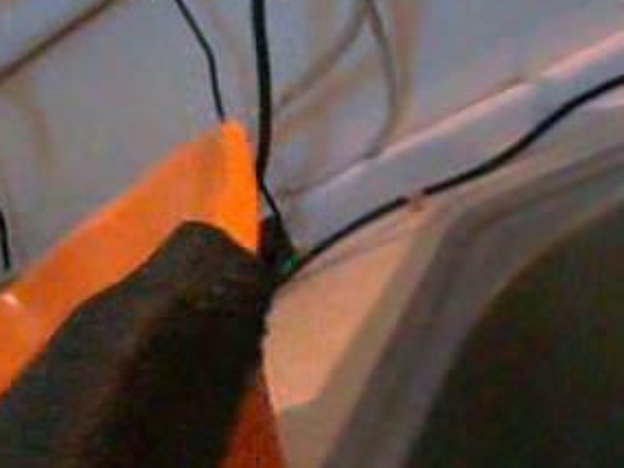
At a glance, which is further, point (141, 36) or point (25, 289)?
point (141, 36)

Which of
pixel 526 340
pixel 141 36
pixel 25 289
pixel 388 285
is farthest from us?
pixel 141 36

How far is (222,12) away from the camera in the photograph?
0.513 meters

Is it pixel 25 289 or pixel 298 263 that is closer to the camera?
pixel 25 289

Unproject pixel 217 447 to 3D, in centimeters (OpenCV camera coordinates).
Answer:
(-0.8, 2.0, 8.6)

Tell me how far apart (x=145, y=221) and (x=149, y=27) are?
303 mm

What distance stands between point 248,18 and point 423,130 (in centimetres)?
11.9

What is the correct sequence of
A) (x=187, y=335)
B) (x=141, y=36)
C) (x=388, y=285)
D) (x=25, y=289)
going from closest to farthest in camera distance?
(x=187, y=335), (x=25, y=289), (x=388, y=285), (x=141, y=36)

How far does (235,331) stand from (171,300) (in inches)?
0.40

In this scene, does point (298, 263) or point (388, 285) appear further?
point (298, 263)

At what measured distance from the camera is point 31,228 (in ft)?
2.204

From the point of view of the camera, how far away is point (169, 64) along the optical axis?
54.6 centimetres

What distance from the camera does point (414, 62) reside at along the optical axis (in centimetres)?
50.2

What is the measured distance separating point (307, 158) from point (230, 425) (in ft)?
1.546

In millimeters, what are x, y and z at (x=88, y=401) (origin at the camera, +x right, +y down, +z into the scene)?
(-17, 13, 72)

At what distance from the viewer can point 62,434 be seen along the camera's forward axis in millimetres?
69

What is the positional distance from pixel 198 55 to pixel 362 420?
0.276 metres

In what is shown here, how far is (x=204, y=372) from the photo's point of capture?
0.085m

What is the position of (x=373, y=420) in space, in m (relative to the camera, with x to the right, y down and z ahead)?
(0.024, 0.071, 0.335)

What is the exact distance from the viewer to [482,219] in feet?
1.460

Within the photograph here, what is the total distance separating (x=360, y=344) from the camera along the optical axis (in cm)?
41.0

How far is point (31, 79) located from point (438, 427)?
390 mm

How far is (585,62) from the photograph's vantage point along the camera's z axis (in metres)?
0.462
